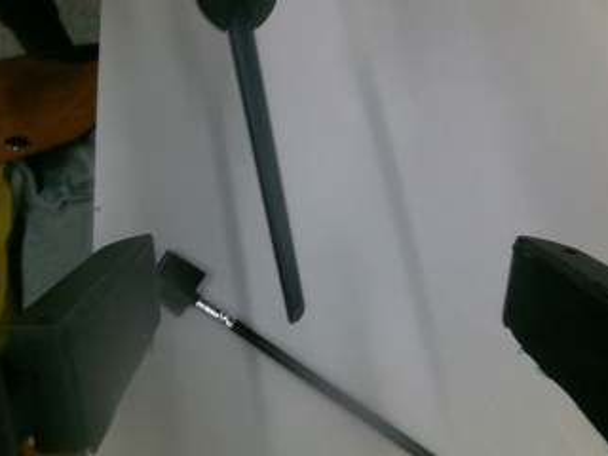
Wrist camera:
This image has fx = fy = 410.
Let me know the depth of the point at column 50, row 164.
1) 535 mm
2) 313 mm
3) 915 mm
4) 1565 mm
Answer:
2)
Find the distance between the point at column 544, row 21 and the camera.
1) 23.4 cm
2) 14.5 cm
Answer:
1)
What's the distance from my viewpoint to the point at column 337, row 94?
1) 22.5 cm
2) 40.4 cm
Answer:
1)
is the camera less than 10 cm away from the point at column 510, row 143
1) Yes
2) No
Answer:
2)
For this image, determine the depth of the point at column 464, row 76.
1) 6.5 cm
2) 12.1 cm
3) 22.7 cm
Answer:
3)
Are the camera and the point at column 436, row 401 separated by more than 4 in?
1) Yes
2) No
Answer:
1)
